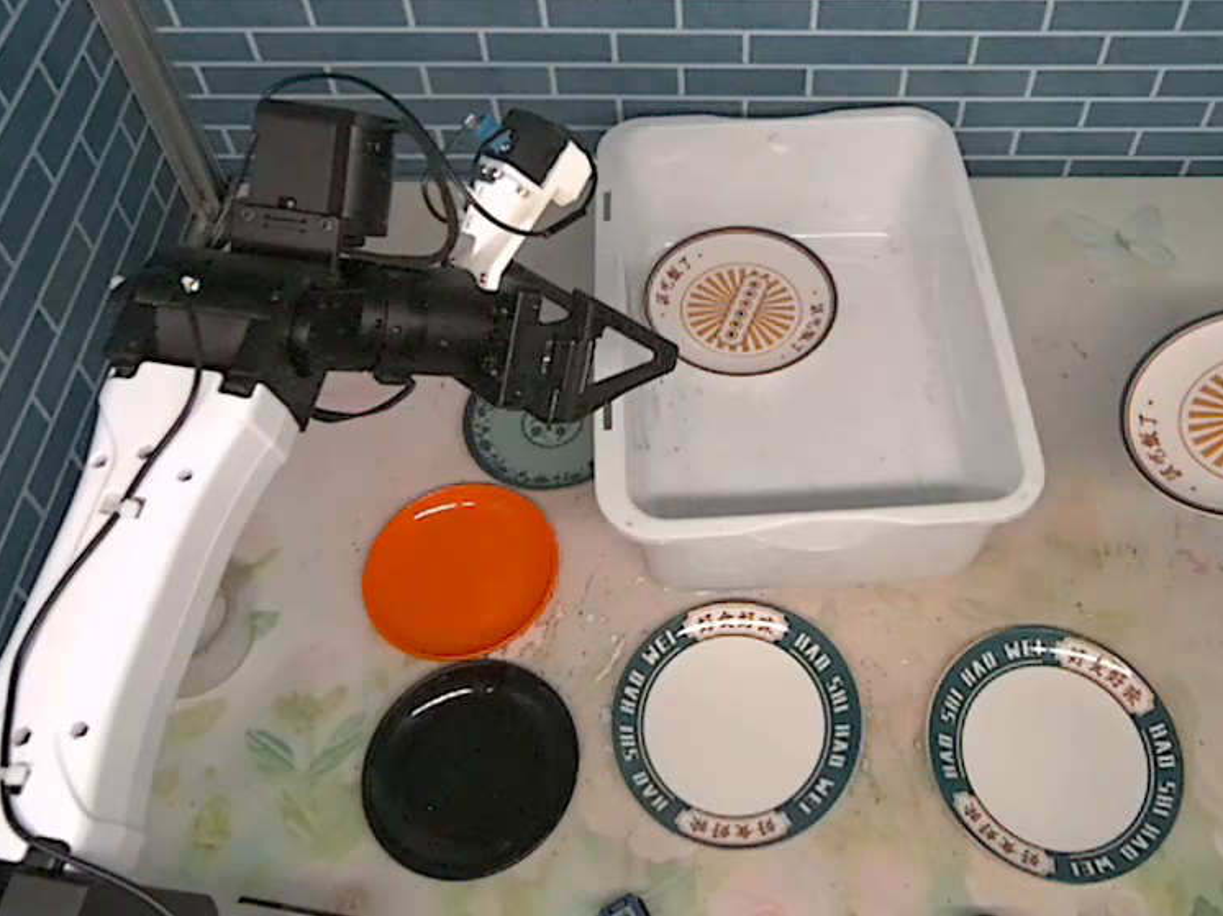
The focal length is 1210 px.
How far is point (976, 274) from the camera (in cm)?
97.6
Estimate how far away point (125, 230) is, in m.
1.128
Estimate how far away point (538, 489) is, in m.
1.002
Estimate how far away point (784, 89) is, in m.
1.183
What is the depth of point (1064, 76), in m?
1.174
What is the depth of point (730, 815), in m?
0.833
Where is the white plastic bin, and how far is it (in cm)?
(841, 407), 105.9 cm
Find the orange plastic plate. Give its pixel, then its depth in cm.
(453, 571), 95.5 cm
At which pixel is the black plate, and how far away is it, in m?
(469, 770), 0.848 m
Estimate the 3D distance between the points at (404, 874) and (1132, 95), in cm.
93.1
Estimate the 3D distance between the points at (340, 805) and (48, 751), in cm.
49.1
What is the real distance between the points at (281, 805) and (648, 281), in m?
0.523
